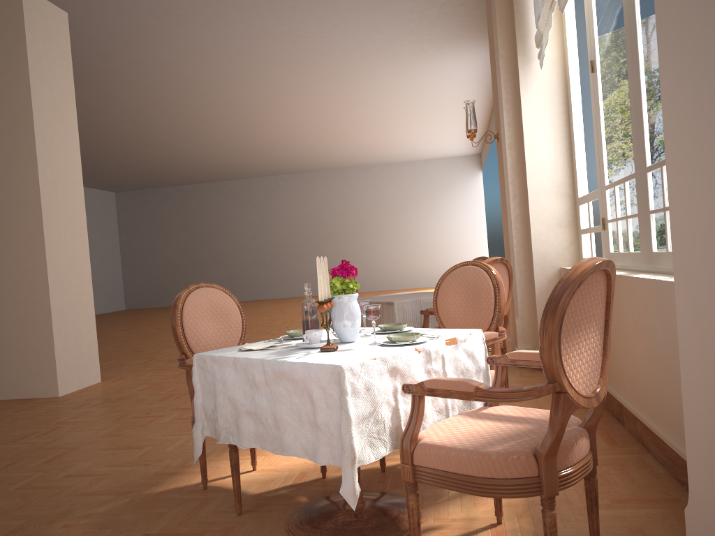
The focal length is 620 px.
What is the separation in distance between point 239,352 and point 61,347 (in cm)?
401

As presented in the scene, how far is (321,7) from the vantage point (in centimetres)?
730

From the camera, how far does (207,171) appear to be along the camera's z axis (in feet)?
59.8

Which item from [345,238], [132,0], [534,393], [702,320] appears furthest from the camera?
[345,238]

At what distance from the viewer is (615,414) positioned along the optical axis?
3391 millimetres

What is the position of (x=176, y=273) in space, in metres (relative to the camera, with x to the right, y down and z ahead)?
(-6.08, -0.05, 20.78)

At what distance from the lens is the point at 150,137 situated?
13318mm

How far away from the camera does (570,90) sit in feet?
15.3

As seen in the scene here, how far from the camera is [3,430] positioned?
14.2 ft

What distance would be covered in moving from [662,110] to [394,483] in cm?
193

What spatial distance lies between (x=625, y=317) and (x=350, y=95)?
29.6 feet

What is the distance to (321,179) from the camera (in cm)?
1992

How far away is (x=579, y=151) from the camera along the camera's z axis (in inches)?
178

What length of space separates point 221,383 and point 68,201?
14.4 feet

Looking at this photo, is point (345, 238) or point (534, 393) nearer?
point (534, 393)

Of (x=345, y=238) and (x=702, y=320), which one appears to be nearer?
(x=702, y=320)

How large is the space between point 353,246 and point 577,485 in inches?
687

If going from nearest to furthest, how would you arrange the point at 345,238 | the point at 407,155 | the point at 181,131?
the point at 181,131 < the point at 407,155 < the point at 345,238

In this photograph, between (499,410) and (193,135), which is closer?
(499,410)

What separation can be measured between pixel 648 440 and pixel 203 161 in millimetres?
15323

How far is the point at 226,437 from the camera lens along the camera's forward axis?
217 cm

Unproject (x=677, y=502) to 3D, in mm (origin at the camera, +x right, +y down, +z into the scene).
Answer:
(1166, 828, 2255)

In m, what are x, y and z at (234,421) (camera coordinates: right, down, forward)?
(-0.43, 0.51, 2.15)
